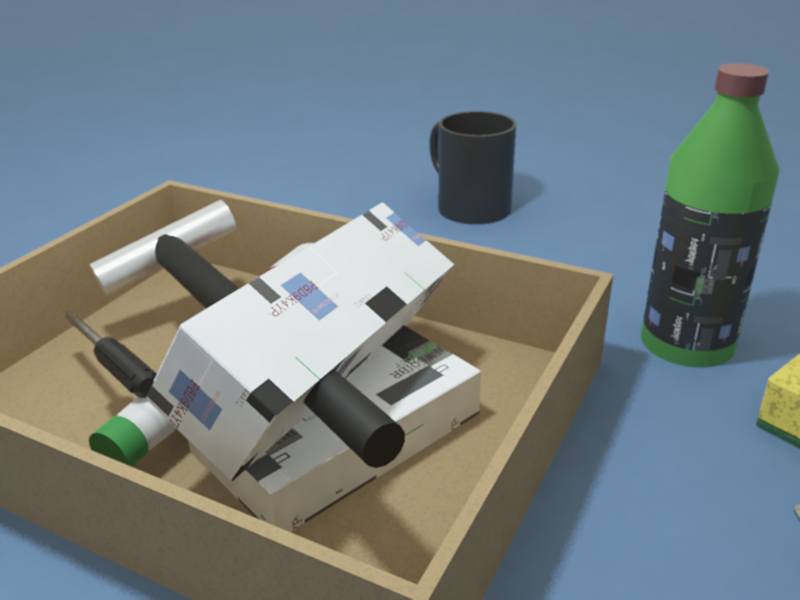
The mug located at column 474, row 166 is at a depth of 75.2 centimeters.
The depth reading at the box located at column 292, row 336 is 42.0 centimeters.
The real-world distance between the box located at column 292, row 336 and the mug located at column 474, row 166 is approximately 38.6 centimeters.
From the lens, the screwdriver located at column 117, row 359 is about 48.8 centimeters away.
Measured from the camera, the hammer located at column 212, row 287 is 51.5 centimeters away.
